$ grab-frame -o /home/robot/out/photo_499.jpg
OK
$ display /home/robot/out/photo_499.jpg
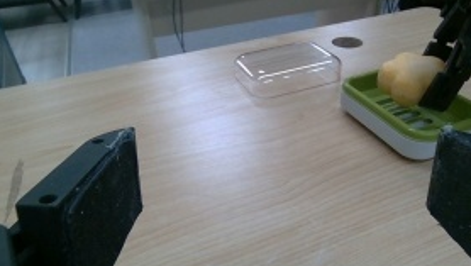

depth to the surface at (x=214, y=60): 0.565 m
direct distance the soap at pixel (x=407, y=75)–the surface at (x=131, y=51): 2.106 m
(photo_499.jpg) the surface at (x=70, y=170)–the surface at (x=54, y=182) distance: 0.005 m
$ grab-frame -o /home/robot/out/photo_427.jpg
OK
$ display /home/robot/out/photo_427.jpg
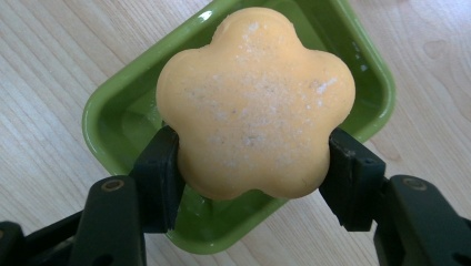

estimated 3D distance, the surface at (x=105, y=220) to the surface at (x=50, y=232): 0.018 m
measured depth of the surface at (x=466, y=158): 0.161 m
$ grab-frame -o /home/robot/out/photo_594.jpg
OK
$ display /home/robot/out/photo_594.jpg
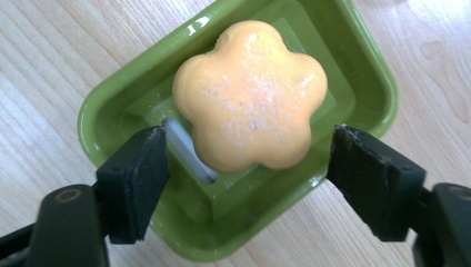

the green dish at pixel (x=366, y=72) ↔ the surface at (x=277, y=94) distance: 0.059 m
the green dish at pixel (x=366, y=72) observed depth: 0.109 m
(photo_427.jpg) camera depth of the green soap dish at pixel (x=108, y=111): 0.103 m
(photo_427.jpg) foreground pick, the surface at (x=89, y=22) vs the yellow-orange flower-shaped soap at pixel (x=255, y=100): the yellow-orange flower-shaped soap at pixel (x=255, y=100)
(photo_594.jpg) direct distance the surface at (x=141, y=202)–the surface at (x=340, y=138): 0.068 m
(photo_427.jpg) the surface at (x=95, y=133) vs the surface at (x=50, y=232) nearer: the surface at (x=50, y=232)
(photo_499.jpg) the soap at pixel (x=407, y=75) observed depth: 0.342 m
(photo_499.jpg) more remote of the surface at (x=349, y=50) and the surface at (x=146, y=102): the surface at (x=349, y=50)
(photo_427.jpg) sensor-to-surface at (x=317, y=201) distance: 0.152 m
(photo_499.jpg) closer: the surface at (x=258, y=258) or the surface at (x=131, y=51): the surface at (x=258, y=258)
